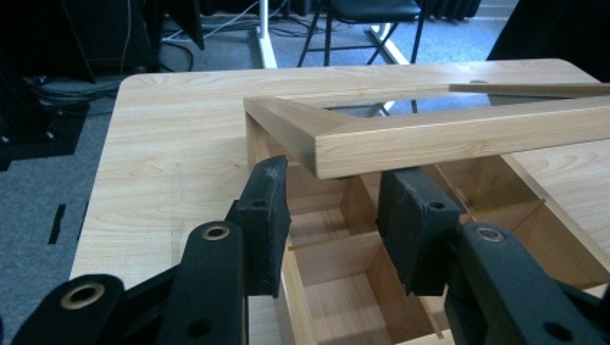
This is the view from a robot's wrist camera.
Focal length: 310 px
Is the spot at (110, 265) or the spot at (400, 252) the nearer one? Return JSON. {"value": "spot at (400, 252)"}
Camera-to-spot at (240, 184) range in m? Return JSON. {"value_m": 0.326}
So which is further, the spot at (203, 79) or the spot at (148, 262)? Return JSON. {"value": "spot at (203, 79)"}
